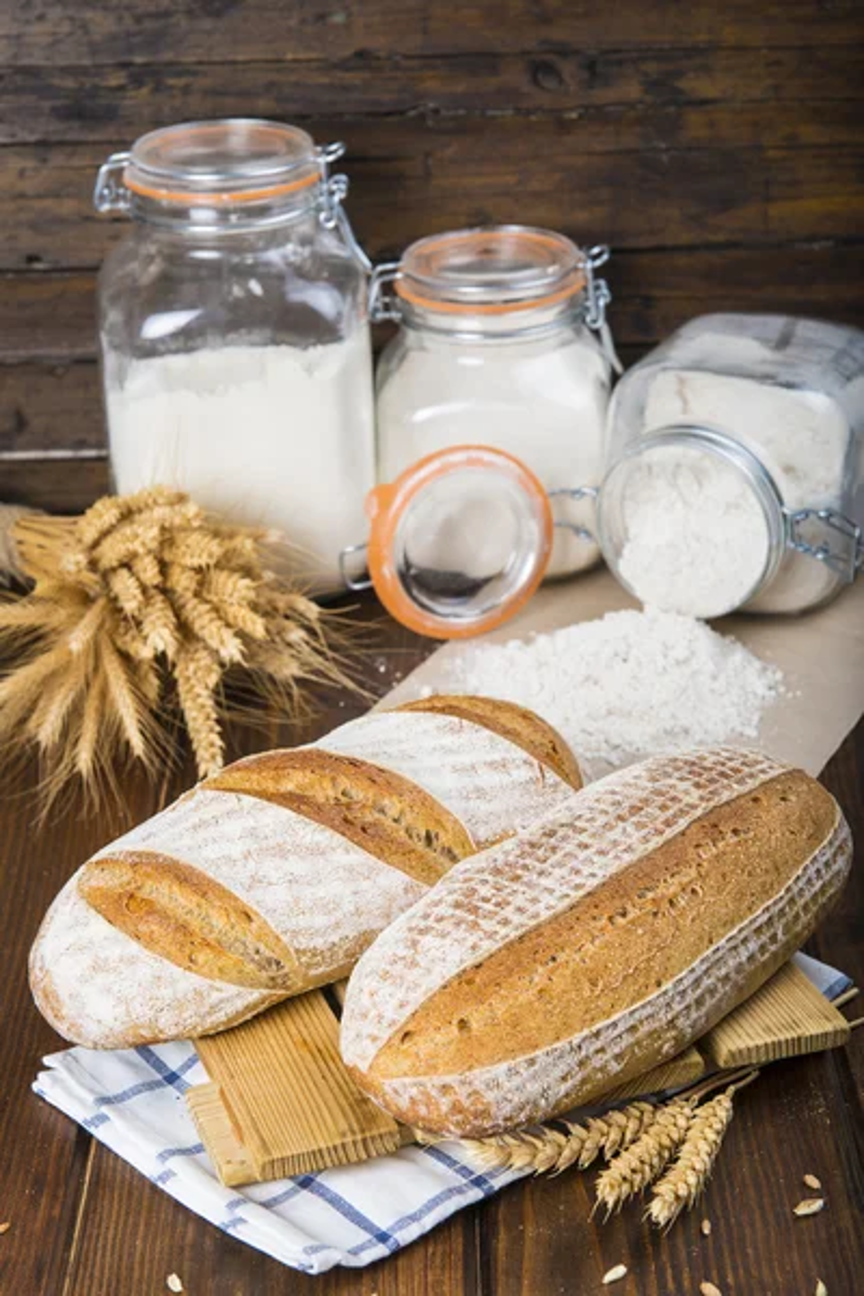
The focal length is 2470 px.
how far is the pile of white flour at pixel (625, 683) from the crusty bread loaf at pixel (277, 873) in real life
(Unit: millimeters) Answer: approx. 329 mm
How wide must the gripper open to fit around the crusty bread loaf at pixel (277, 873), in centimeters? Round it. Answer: approx. 10 cm
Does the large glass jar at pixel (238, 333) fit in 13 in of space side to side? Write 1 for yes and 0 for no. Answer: 1
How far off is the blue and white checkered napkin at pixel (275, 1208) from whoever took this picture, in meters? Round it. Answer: approx. 0.99 m
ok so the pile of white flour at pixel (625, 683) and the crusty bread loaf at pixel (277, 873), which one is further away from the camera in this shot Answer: the pile of white flour
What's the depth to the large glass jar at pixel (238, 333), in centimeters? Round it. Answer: approx. 138 cm
